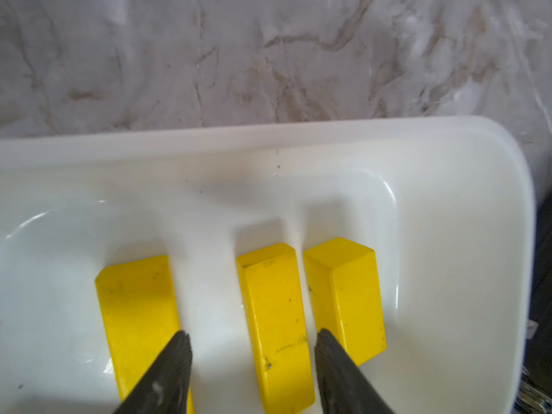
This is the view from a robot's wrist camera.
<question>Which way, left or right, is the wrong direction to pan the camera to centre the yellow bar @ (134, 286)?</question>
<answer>right</answer>
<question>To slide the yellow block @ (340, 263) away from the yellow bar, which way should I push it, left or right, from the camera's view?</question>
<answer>right</answer>
